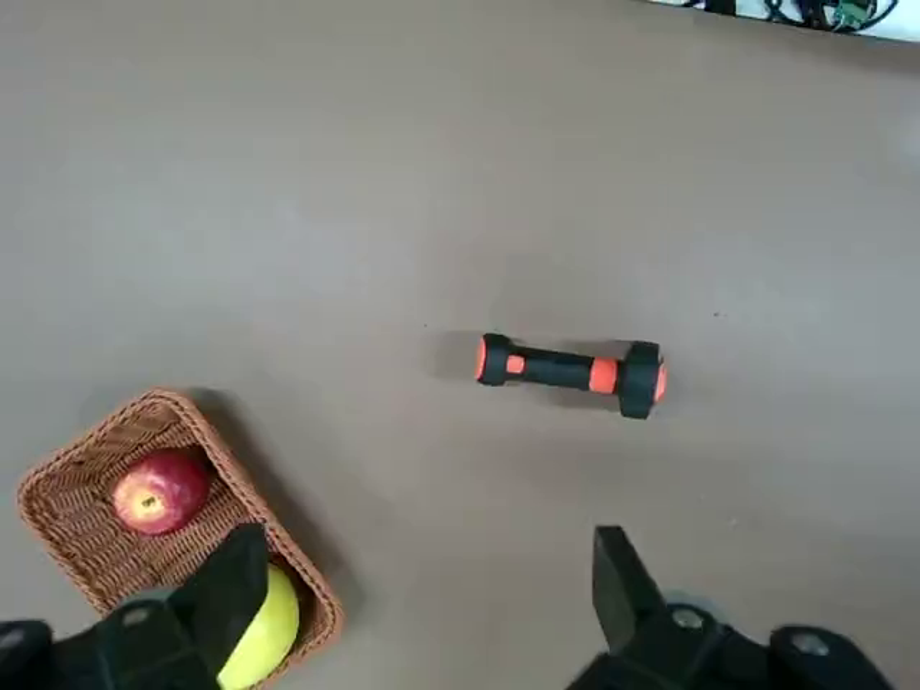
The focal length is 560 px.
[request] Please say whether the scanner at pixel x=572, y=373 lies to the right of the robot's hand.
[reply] yes
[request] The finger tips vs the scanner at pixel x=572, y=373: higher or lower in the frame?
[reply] lower
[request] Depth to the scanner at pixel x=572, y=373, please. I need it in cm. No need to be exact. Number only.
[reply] 51
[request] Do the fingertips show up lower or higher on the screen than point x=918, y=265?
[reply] lower
